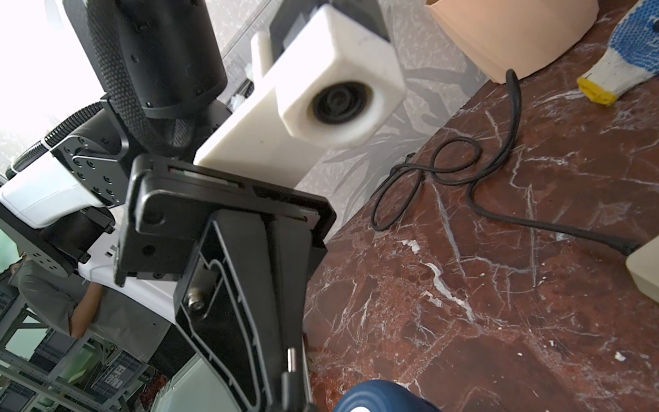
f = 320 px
Check: pixel [528, 292] nearer than 200 mm to camera?
no
Check: pixel [145, 194] nearer than 200 mm to camera?
yes
Check: pixel [536, 179] nearer than 780 mm to camera?
yes
Check: pixel [233, 201] nearer than 300 mm to camera?
yes
Check: pixel [256, 83] nearer than 200 mm to camera?
yes
Check: pixel [462, 340] nearer than 670 mm to camera?
yes
How far into the scene is pixel [532, 87], counting from the camera?
559 mm
Kindly provide the distance between pixel [233, 201] and pixel [532, 87].
581 mm
